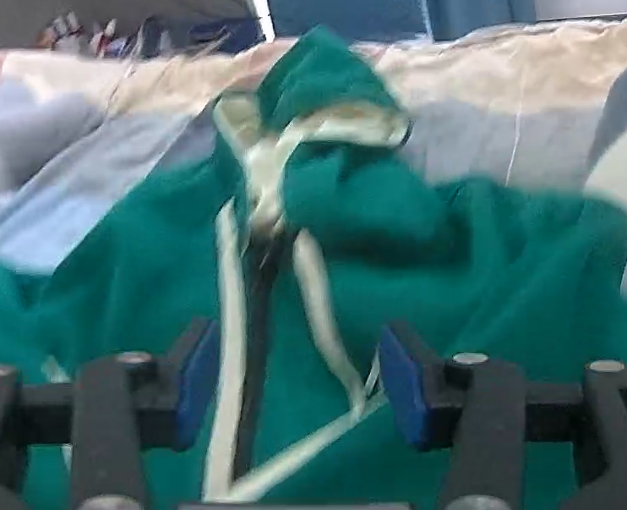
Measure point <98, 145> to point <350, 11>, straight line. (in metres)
0.793

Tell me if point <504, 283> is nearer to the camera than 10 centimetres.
no

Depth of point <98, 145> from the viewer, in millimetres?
742

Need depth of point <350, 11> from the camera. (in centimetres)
132.4

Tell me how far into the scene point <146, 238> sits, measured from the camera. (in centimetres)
45.4

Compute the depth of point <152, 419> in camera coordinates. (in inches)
3.7

